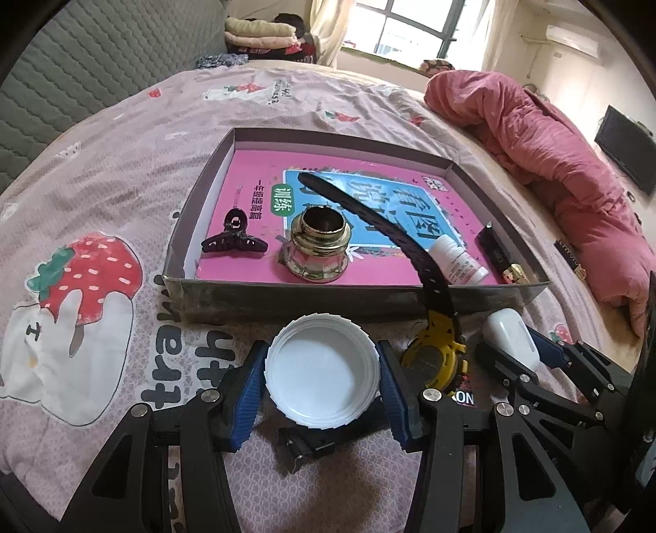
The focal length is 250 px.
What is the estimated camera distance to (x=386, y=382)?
3.59 inches

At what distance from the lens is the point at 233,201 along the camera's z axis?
19.6cm

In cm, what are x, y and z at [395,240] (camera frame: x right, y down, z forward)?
(3.2, -1.8, 10.7)

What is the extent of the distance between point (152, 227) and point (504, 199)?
486 mm

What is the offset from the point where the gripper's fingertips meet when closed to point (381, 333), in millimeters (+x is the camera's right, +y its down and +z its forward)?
(36, -2, 21)

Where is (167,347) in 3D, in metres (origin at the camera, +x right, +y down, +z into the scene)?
(-0.085, 0.036, 0.115)

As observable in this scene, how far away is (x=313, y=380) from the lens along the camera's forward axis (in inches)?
4.13

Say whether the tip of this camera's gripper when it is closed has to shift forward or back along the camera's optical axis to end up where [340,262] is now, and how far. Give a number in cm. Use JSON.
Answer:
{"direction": "forward", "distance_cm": 2.8}

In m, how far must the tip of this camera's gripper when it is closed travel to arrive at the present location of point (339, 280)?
0.051

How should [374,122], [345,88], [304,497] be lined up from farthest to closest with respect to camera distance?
[345,88]
[374,122]
[304,497]

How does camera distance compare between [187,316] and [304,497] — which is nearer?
[304,497]

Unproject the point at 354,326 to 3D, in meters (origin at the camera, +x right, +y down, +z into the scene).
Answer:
(0.014, 0.020, 0.110)

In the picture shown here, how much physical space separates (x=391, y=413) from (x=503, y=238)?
9.92 inches

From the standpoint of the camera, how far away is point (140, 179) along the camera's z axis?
0.193 meters

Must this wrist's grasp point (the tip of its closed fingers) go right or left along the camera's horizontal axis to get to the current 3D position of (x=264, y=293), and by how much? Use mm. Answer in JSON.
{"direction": "left", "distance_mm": 28}

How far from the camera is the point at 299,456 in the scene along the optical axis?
0.090m

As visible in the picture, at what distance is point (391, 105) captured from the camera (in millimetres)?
630

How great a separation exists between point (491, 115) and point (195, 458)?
39.40 inches

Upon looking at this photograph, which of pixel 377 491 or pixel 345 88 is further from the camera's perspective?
pixel 345 88

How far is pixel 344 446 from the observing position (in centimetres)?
10.9

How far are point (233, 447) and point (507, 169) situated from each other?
89.1 cm

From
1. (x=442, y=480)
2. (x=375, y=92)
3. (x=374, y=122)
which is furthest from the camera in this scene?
(x=375, y=92)

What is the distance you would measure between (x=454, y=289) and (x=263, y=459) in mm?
140

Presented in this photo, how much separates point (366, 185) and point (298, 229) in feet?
0.458

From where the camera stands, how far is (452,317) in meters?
0.122

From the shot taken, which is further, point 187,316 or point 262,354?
point 187,316

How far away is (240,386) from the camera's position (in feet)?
0.267
